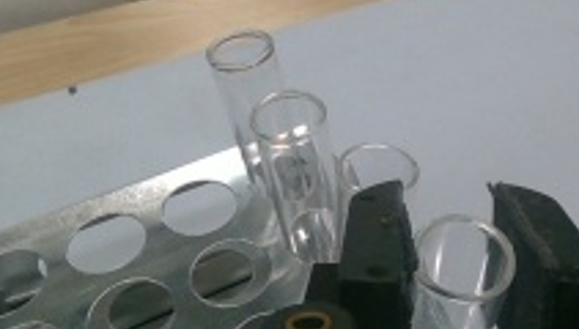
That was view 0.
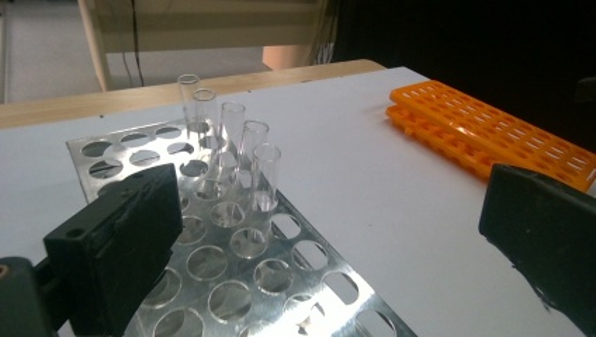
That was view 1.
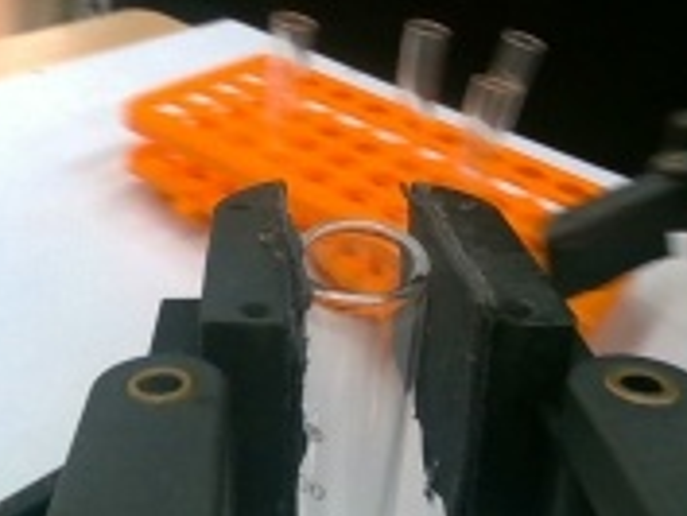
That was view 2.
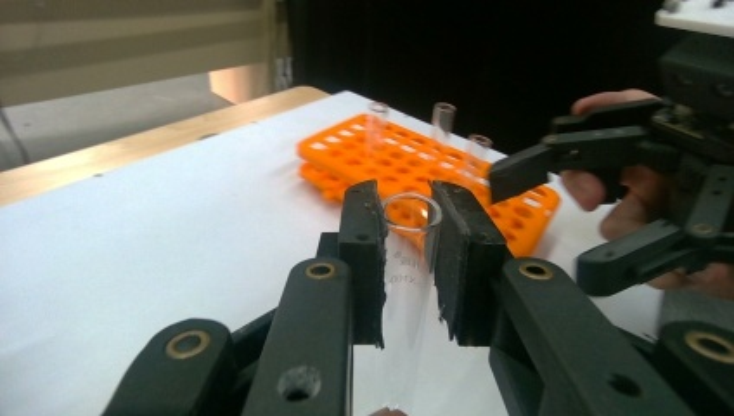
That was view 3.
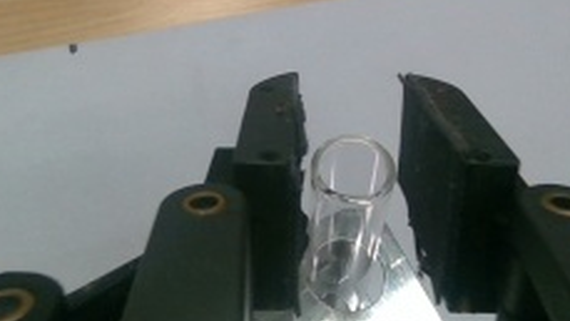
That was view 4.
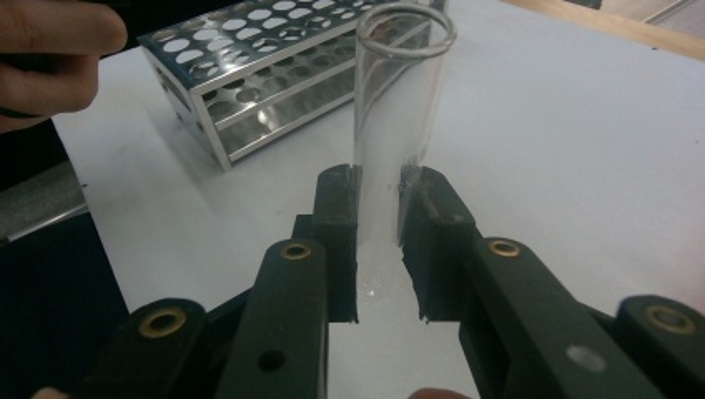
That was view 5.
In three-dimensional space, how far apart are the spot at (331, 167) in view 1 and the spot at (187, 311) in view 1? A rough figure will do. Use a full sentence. The spot at (331, 167) in view 1 and the spot at (187, 311) in view 1 sit about 24 cm from each other.
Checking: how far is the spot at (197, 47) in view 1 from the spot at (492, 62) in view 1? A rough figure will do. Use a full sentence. From the spot at (197, 47) in view 1 to the spot at (492, 62) in view 1 it is 131 cm.
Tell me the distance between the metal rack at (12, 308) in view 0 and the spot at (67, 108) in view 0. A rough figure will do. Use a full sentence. The distance separating the metal rack at (12, 308) in view 0 and the spot at (67, 108) in view 0 is roughly 18 cm.
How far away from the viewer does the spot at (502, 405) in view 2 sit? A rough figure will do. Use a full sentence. The distance between the lens and the spot at (502, 405) in view 2 is 8 cm.
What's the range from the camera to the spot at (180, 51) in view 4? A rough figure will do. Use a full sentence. From where the picture was taken, the spot at (180, 51) in view 4 is about 27 cm away.
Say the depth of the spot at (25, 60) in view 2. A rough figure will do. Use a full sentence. The z-distance from the camera to the spot at (25, 60) in view 2 is 60 cm.
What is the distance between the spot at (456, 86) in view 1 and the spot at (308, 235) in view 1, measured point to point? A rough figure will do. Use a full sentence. The actual distance between the spot at (456, 86) in view 1 and the spot at (308, 235) in view 1 is close to 126 cm.
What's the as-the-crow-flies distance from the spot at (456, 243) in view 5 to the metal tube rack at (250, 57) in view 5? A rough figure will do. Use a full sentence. The direct distance between the spot at (456, 243) in view 5 and the metal tube rack at (250, 57) in view 5 works out to 22 cm.
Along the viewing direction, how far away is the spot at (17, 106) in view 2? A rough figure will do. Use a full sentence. The distance from the camera to the spot at (17, 106) in view 2 comes out to 49 cm.
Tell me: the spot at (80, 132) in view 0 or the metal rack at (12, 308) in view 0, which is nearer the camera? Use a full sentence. From the camera's viewpoint, the closer of the spot at (80, 132) in view 0 and the metal rack at (12, 308) in view 0 is the metal rack at (12, 308) in view 0.
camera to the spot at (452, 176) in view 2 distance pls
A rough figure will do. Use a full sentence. The picture puts the spot at (452, 176) in view 2 at a depth of 41 cm.
